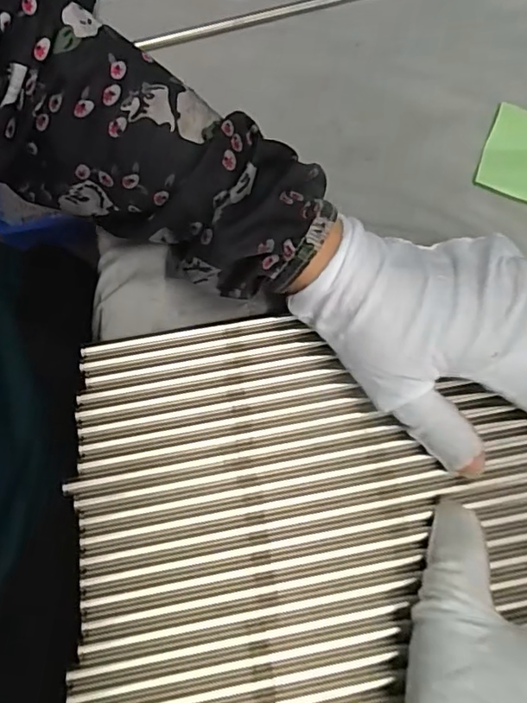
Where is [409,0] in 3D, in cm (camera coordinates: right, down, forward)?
(10.0, -26.0, 39.7)

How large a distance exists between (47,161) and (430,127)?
245 mm

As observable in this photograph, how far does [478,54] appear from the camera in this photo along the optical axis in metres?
0.380

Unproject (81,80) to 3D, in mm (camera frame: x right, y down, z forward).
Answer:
(-77, -114, 207)

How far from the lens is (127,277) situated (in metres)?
0.293

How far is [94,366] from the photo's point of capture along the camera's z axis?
26.9 cm

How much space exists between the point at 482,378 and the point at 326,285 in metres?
0.080

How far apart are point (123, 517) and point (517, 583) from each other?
0.557 feet

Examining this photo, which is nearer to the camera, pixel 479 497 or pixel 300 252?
pixel 300 252

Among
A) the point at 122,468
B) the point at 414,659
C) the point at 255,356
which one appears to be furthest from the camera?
the point at 255,356

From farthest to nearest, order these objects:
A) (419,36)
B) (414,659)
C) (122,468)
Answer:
1. (419,36)
2. (122,468)
3. (414,659)

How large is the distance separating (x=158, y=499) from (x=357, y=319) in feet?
0.396

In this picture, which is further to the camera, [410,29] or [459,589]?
[410,29]

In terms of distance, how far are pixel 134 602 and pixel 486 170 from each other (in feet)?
0.993

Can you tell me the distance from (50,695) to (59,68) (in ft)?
1.244

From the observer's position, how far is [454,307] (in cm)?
27.1

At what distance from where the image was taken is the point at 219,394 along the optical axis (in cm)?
27.7

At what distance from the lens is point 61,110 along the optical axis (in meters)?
0.211

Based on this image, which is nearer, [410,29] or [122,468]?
[122,468]

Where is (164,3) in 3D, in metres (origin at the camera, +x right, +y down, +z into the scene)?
(-0.075, -0.257, 0.367)

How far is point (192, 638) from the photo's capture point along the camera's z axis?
0.800 feet

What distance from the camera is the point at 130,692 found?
0.234 metres

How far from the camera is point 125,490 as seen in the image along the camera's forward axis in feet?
0.839
